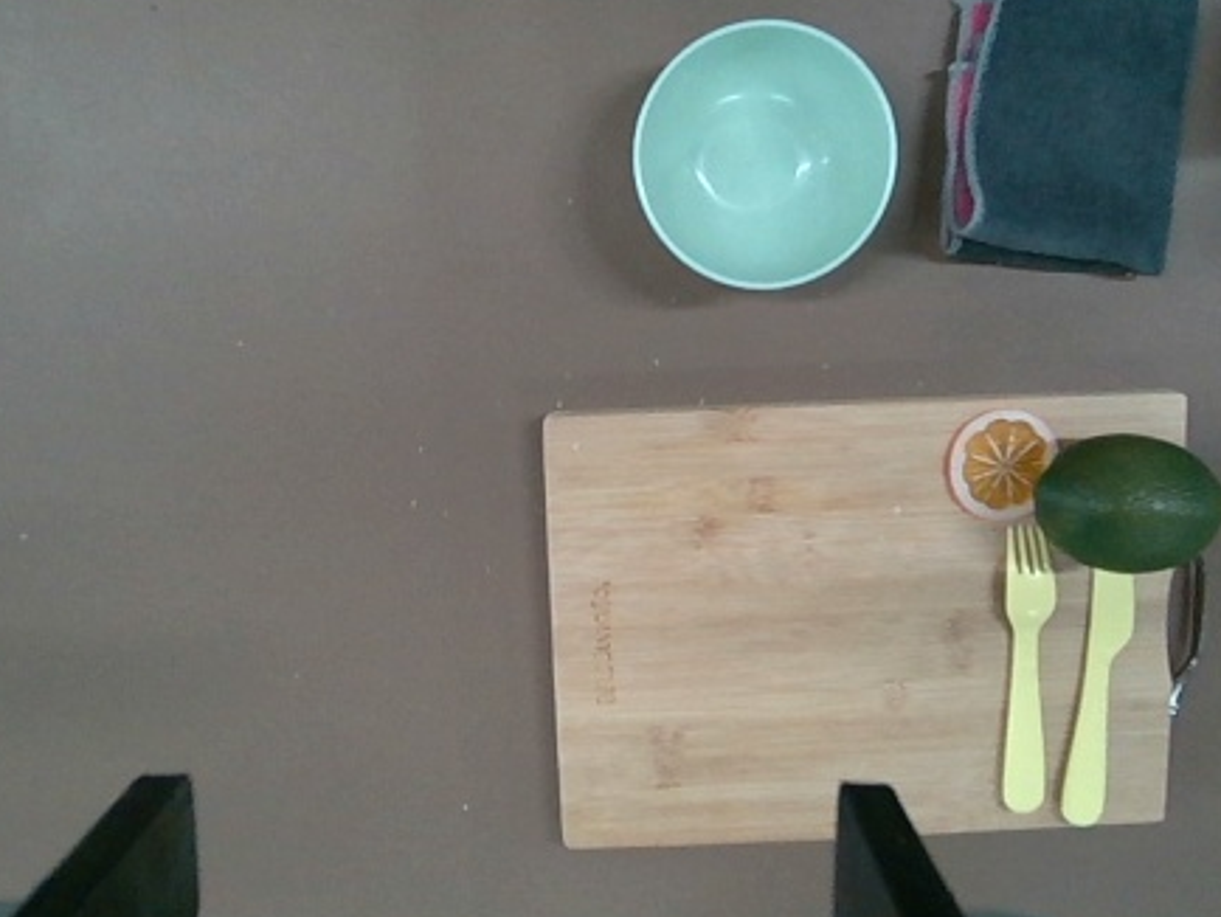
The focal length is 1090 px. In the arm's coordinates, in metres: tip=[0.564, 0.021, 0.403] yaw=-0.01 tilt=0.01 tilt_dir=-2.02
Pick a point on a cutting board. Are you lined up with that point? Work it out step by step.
Cutting board: at (775, 589)
Going straight down, the gripper lands at: (573, 430)
Offset right in the image ~ 0.104 m
Offset up in the image ~ -0.085 m
Image right, in the arm's axes = (cos(yaw), sin(yaw)) = (cos(-0.01), sin(-0.01)) = (1.000, -0.010)
Image up, in the arm's axes = (-sin(yaw), cos(yaw)) = (0.010, 1.000)
Move = offset right * image right + offset up * image up = 0.104 * (1.000, -0.010) + (-0.085) * (0.010, 1.000) = (0.103, -0.086) m
Target = tip + move = (0.564, 0.021) + (0.103, -0.086) = (0.667, -0.065) m
Length of the move = sqrt(0.103**2 + (-0.086)**2) = 0.134 m
Lined up (within 0.02 m)? 0.134 >= 0.02, so no
